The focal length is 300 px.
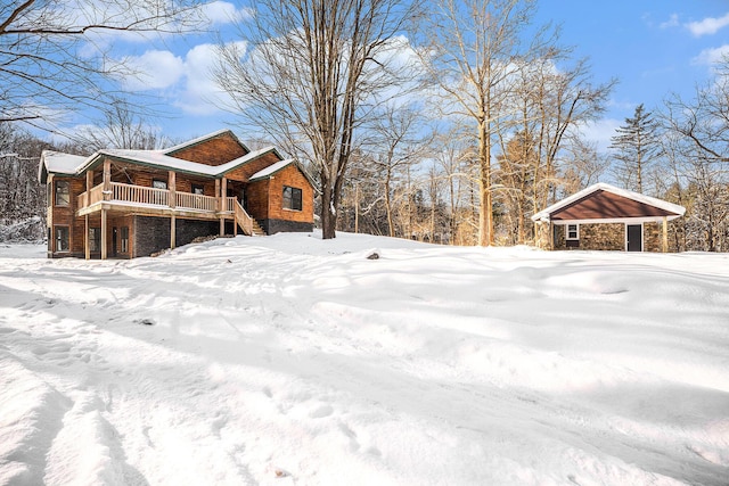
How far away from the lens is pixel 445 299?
4.43 meters

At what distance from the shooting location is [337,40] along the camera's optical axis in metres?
13.3

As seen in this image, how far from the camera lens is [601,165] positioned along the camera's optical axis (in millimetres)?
22922

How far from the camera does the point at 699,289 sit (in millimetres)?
3584

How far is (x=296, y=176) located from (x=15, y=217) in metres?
30.1

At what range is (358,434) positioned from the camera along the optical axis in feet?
5.97

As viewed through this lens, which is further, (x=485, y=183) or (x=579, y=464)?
(x=485, y=183)

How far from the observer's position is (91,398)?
2.13 metres

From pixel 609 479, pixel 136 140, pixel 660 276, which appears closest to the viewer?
pixel 609 479

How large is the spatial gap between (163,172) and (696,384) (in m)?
20.2

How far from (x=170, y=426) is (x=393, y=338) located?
2364mm

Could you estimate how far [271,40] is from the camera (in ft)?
41.9

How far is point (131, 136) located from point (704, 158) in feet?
131

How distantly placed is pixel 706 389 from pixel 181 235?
18523 millimetres

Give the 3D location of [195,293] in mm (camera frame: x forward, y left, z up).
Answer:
(5883, 3342, -990)

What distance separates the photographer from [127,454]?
1573 mm

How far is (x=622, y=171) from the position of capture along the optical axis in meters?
26.3

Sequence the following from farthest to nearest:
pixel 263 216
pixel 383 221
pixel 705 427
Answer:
pixel 383 221 > pixel 263 216 > pixel 705 427

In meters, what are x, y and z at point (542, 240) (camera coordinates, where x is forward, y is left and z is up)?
(18.33, -10.97, 0.14)

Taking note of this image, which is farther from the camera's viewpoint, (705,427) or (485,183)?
(485,183)

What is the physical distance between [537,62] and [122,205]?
65.1ft

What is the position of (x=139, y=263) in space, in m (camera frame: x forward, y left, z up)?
(10.52, 7.95, -0.72)
